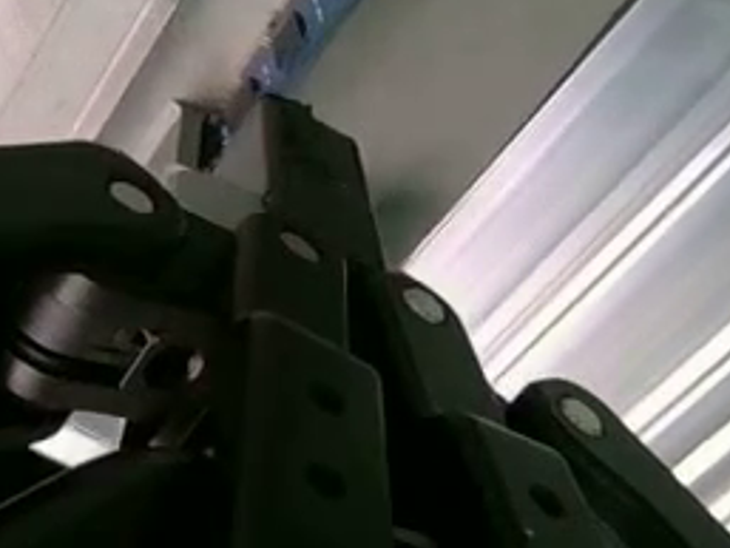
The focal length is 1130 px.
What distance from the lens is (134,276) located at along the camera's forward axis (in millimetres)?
112

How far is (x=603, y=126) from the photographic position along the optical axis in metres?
0.238

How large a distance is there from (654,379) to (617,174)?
0.190ft

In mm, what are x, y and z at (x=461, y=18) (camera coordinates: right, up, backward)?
(18, 49, -219)

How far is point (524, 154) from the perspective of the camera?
9.47 inches

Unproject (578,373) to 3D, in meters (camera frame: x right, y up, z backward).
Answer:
(0.049, -0.023, -0.275)

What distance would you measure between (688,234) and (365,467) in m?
0.179

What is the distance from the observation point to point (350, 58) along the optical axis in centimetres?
22.2

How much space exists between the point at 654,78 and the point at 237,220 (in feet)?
0.420

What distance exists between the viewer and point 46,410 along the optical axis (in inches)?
4.36

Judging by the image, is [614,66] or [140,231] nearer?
[140,231]

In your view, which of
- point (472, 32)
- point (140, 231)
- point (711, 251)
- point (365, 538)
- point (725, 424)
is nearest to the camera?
point (365, 538)

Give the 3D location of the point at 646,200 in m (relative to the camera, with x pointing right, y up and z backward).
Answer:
(0.059, 0.016, -0.250)

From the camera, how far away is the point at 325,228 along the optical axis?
137 millimetres

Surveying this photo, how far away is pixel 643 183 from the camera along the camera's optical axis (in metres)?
0.247

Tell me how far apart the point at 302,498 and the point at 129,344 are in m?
0.037

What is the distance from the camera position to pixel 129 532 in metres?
0.082

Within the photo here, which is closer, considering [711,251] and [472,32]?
[472,32]

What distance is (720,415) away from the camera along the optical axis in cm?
28.5

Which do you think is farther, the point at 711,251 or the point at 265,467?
the point at 711,251

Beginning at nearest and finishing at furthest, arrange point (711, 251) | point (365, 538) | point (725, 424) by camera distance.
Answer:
point (365, 538) → point (711, 251) → point (725, 424)

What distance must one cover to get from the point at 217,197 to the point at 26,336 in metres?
0.036

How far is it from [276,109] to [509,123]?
0.080 metres
